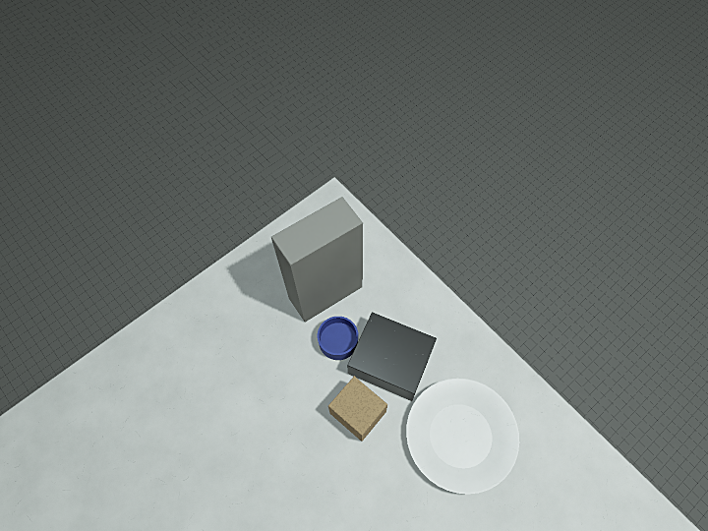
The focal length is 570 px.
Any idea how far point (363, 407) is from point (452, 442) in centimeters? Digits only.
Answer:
14.5
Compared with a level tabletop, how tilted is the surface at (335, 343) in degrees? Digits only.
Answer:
0
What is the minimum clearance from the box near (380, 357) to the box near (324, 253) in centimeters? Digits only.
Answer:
5.9
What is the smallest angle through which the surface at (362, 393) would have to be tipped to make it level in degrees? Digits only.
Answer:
0
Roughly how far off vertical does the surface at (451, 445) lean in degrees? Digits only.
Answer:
90
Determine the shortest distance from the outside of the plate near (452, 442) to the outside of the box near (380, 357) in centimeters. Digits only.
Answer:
0.5
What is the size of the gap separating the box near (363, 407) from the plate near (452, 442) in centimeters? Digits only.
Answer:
3.2
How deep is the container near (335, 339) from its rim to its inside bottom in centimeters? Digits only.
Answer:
2.2
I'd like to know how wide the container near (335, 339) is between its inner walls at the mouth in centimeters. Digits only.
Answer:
5.7
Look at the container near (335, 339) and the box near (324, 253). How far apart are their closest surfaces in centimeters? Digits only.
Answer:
2.5
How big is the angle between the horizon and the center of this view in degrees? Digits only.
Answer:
64
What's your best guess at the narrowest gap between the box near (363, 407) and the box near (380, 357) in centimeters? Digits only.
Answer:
1.2
